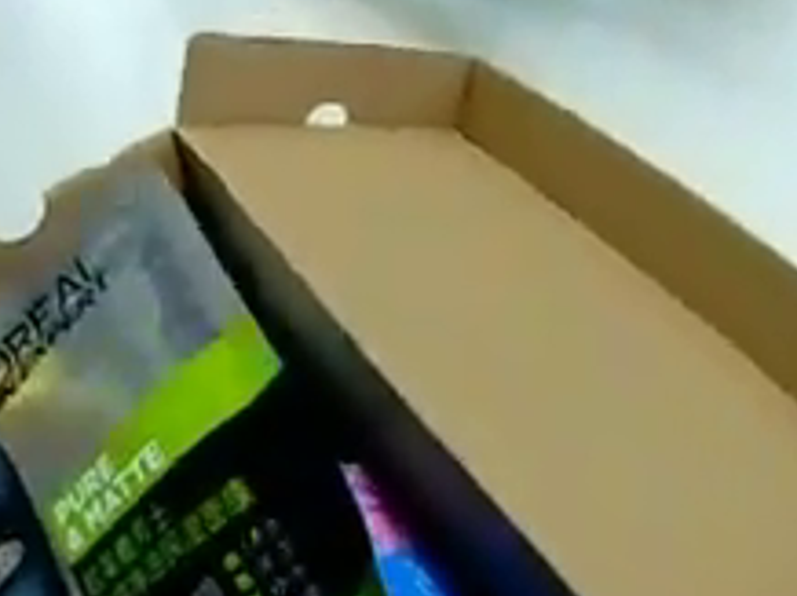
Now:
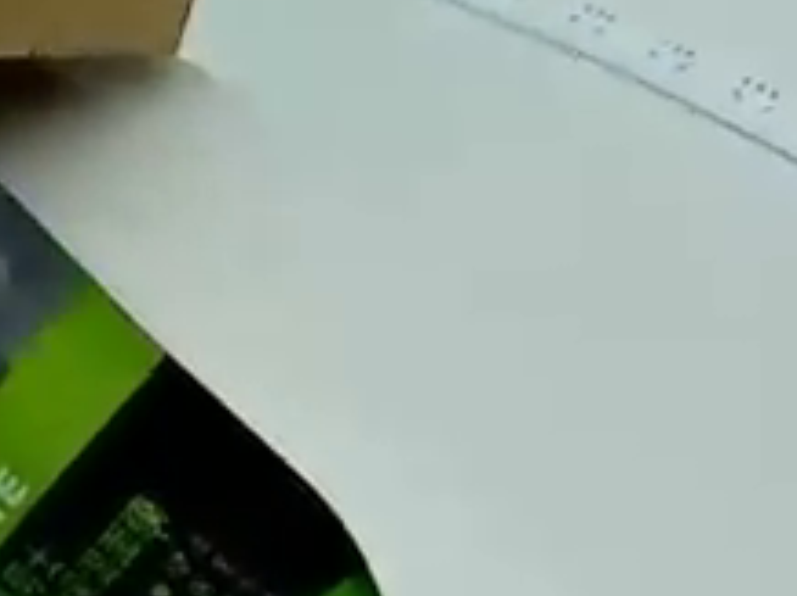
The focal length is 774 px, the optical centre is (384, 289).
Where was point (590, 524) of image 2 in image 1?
out of view
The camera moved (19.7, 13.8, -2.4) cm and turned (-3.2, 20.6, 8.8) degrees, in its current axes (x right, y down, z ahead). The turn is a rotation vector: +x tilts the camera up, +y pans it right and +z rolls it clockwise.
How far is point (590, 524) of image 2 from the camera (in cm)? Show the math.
Match in image 1: out of view, so can't triangulate
Depth ≈ 18.2 cm
